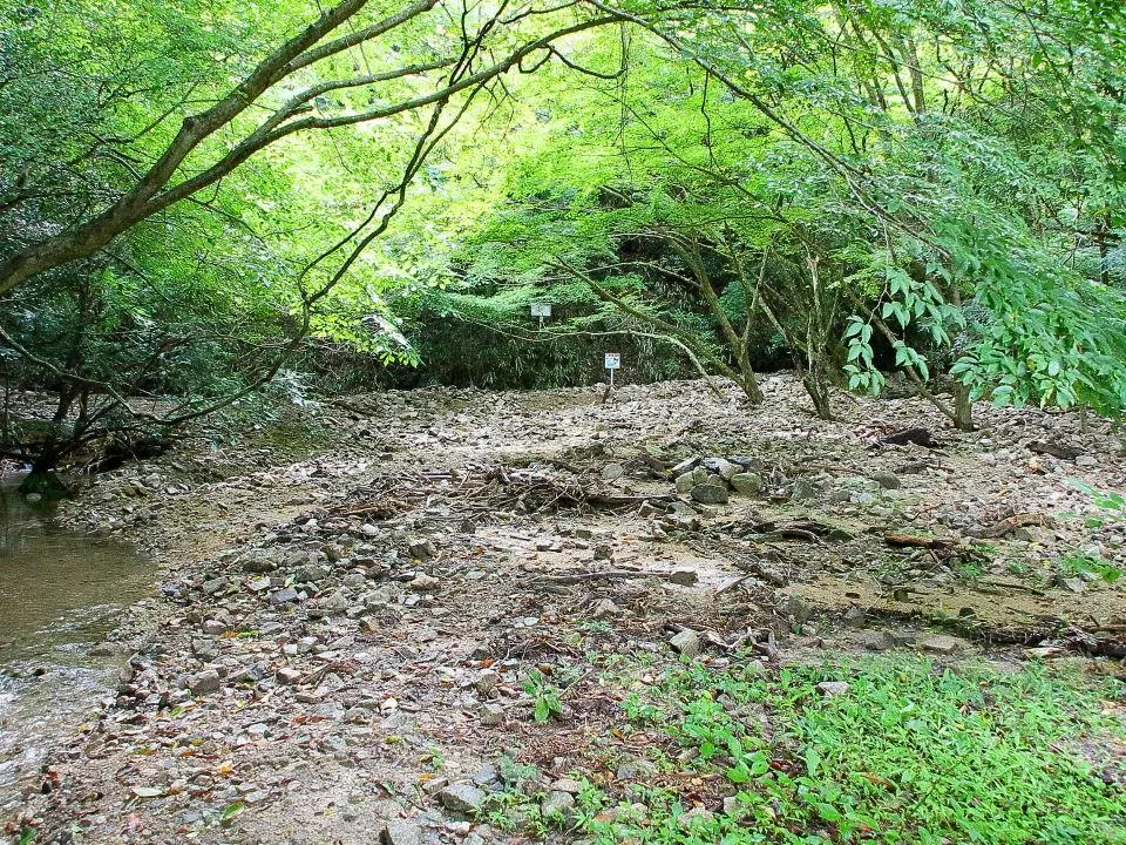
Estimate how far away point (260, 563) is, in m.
5.312
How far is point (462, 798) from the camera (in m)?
2.605
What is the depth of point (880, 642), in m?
3.783
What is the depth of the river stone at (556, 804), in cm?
257.0
